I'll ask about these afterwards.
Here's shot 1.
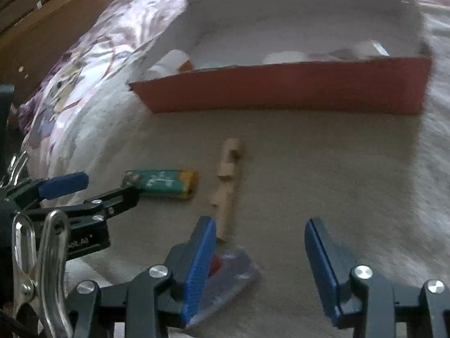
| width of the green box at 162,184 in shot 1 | 0.02 m |
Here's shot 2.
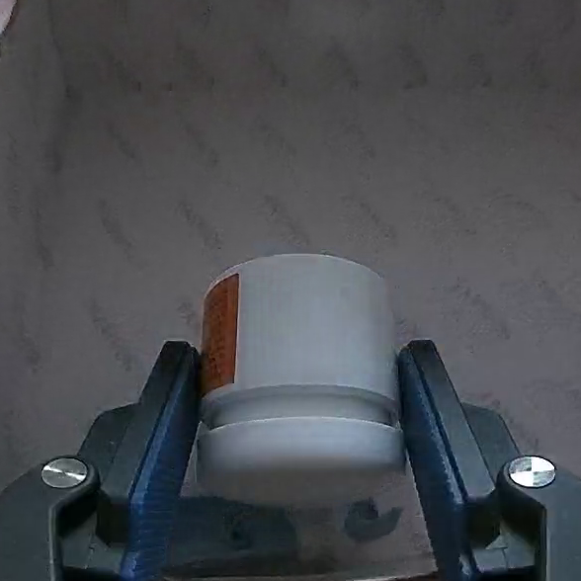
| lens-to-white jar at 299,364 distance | 0.10 m |
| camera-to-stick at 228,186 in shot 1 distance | 0.18 m |
